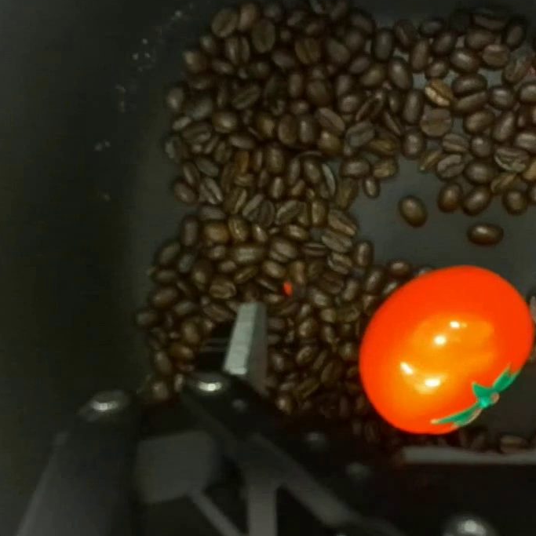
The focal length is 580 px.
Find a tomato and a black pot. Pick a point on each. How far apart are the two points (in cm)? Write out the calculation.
Tomato: pixel (438, 322), depth ≈ 17.5 cm
Black pot: pixel (23, 212), depth ≈ 16.8 cm
Offset in the image plane ≈ 12.7 cm
Depth offset = 17.5 - 16.8 = 0.7 cm
Total distance = √(offset in the image plane² + depth offset²) = √(12.7² + 0.7²) = 12.7 cm
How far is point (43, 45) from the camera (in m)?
0.149
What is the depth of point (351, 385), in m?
0.227
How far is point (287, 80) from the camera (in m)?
0.211
